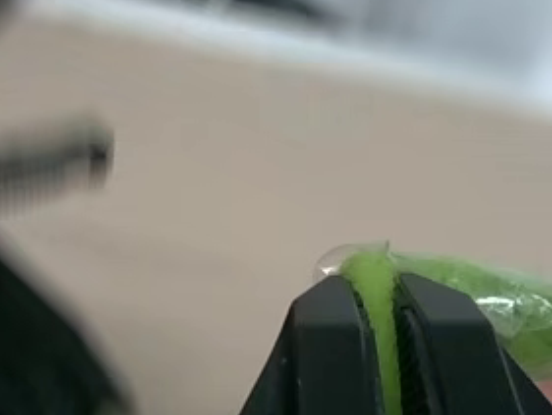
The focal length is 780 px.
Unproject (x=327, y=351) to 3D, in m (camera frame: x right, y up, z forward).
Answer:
(0.005, -0.014, 0.075)

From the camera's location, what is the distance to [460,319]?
0.079m

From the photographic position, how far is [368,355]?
0.074 m

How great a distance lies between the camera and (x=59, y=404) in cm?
13.8

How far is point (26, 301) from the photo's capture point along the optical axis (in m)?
0.154

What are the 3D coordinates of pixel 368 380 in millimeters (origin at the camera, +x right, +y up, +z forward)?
(9, -16, 71)

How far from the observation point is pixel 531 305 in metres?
0.105

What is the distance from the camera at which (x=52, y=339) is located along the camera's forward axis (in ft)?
0.487

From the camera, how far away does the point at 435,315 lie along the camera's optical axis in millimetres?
80

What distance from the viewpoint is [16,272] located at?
159mm

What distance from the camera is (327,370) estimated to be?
0.072m
